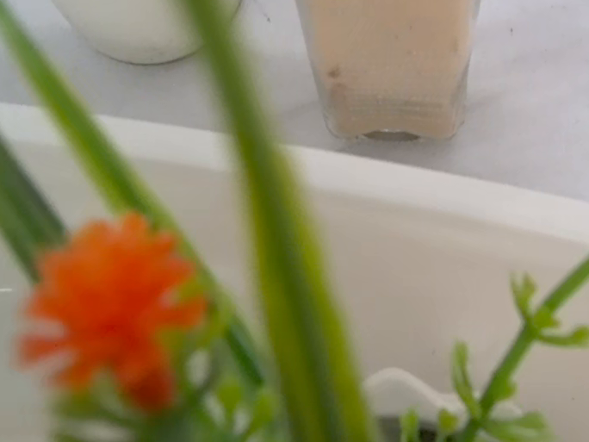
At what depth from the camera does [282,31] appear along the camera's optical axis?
202mm

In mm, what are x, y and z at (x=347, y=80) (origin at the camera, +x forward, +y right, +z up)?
(154, 15, 33)

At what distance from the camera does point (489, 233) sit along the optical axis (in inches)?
3.83

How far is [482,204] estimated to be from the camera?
0.319 ft

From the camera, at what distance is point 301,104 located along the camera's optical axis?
0.193 metres

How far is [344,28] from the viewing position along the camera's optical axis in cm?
13.3

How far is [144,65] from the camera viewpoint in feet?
0.675

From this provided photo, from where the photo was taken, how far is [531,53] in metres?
0.185

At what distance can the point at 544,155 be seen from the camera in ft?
0.572

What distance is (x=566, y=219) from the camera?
0.094m
